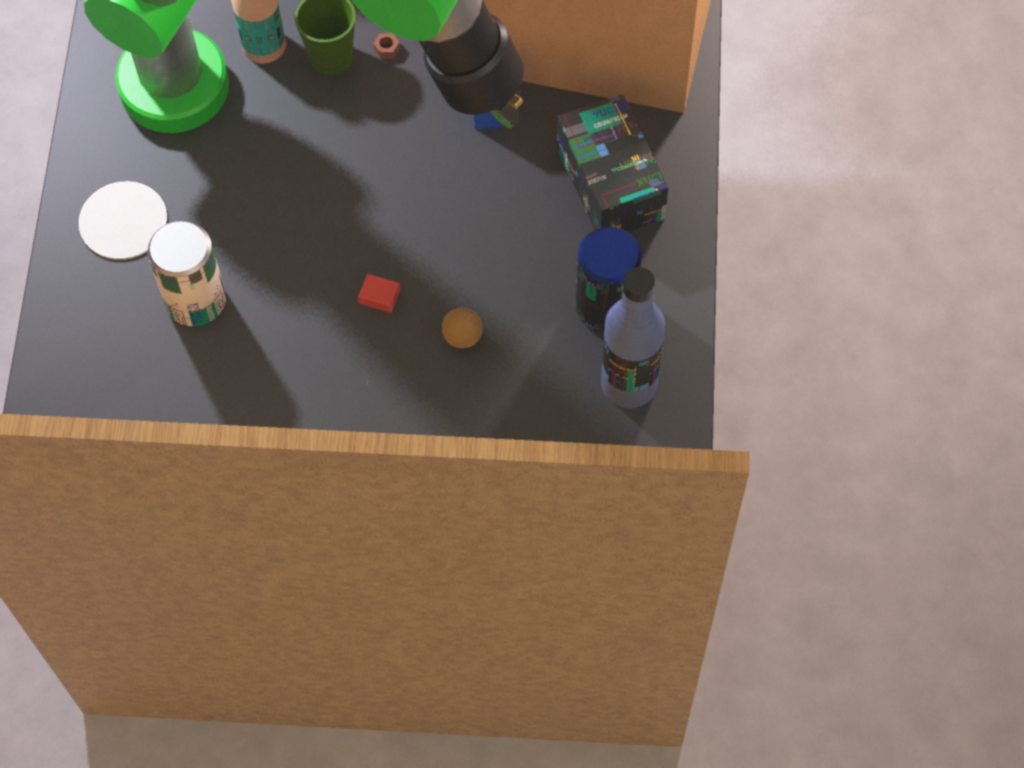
The camera sees the coaster at (121, 220) at a depth of 2.28 metres.
Measured from the camera, the can at (603, 273) is 2.12 metres away.
The depth of the point at (39, 198) is 3.00 metres.
The camera is separated from the nut at (386, 40) by 2.38 metres.
